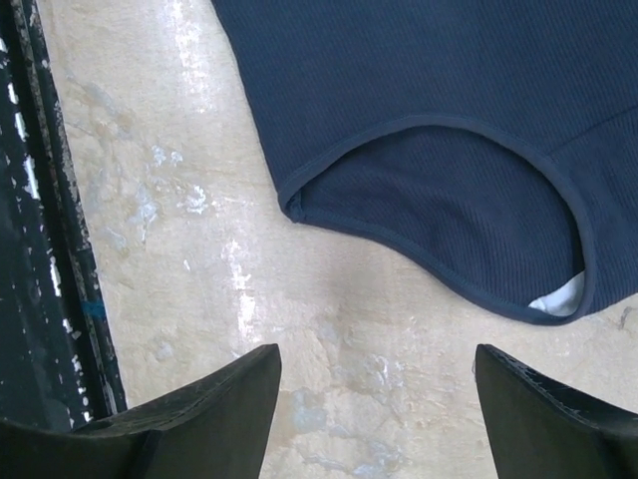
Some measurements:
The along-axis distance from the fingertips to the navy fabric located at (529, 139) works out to 9.5 centimetres.
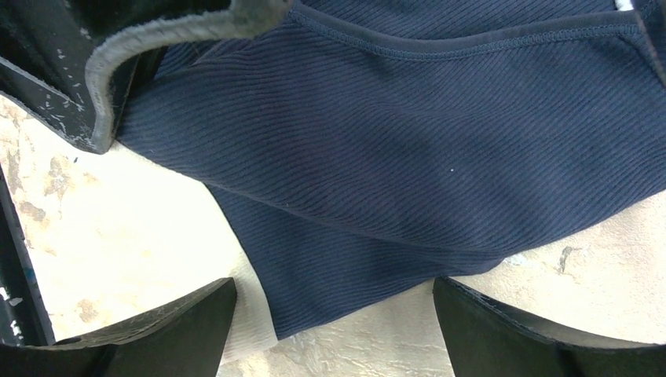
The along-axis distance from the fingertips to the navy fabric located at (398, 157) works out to 2.4 centimetres.
